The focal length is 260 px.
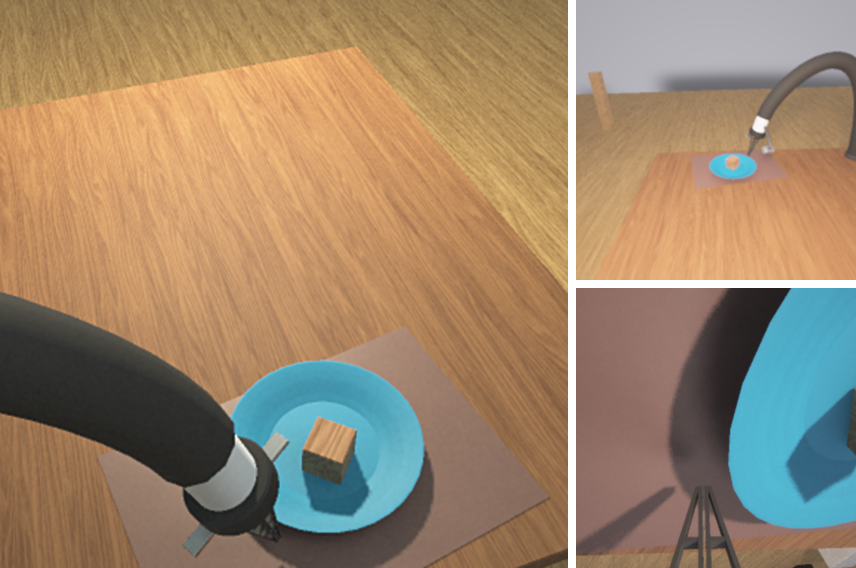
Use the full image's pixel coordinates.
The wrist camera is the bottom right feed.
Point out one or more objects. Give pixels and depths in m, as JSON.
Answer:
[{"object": "plate", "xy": [819, 370], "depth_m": 0.117}]

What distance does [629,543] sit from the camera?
0.172 meters

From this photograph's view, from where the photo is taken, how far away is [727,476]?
15.6cm

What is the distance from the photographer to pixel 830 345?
109mm

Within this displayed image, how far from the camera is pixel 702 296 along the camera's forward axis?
85 millimetres

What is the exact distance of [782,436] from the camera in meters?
0.131

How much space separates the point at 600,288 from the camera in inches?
2.93

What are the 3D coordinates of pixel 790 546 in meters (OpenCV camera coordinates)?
(0.077, 0.124, 0.272)

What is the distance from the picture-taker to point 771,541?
9.76 inches

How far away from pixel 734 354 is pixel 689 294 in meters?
0.029

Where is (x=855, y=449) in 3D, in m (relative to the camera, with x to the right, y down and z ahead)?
(0.081, 0.013, 0.155)

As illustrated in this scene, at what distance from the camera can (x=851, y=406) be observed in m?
0.141
